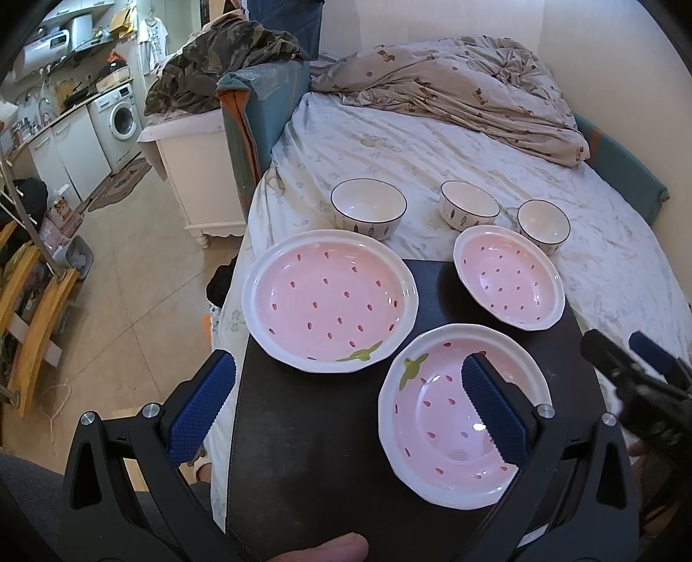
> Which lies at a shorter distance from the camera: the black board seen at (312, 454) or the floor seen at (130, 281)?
black board
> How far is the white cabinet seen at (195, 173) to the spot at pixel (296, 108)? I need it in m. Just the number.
0.423
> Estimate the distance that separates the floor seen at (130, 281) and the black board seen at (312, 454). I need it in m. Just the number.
1.165
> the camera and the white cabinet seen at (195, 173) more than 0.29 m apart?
Yep
